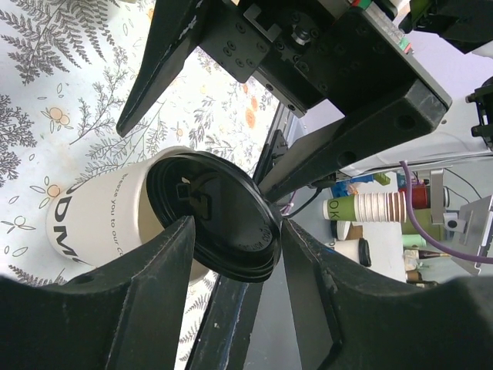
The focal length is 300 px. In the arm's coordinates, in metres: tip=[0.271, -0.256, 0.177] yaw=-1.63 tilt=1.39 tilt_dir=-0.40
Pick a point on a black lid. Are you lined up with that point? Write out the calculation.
Black lid: pixel (196, 184)
Where the gripper would land if lowered straight down: (58, 242)
Offset right in the image ≈ -0.001 m
Offset up in the image ≈ 0.025 m
Image right, in the arm's axes = (cos(yaw), sin(yaw)) = (cos(-1.63), sin(-1.63)) = (-0.059, -0.998)
Image up, in the arm's axes = (-sin(yaw), cos(yaw)) = (0.998, -0.059)
Move = offset right * image right + offset up * image up = -0.001 * (-0.059, -0.998) + 0.025 * (0.998, -0.059) = (0.025, 0.000) m
Goal = tip + move = (0.271, -0.256) + (0.025, 0.000) = (0.296, -0.256) m
Distance to move = sqrt(0.025^2 + 0.000^2) = 0.025 m
Lined up (within 0.02 m)? 0.025 >= 0.02, so no
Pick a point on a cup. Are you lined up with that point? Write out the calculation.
Cup: pixel (100, 219)
Where the gripper would land if lowered straight down: (58, 242)
Offset right in the image ≈ -0.018 m (as if seen from straight overhead; perspective puts the point's pixel right of the landing spot)
Offset up in the image ≈ 0.007 m
Image right, in the arm's axes = (cos(yaw), sin(yaw)) = (cos(-1.63), sin(-1.63)) = (-0.059, -0.998)
Image up, in the arm's axes = (-sin(yaw), cos(yaw)) = (0.998, -0.059)
Move = offset right * image right + offset up * image up = -0.018 * (-0.059, -0.998) + 0.007 * (0.998, -0.059) = (0.008, 0.018) m
Goal = tip + move = (0.271, -0.256) + (0.008, 0.018) = (0.279, -0.238) m
Distance to move = sqrt(0.008^2 + 0.018^2) = 0.01970 m
Lined up (within 0.02 m)? 0.01970 < 0.02, so yes
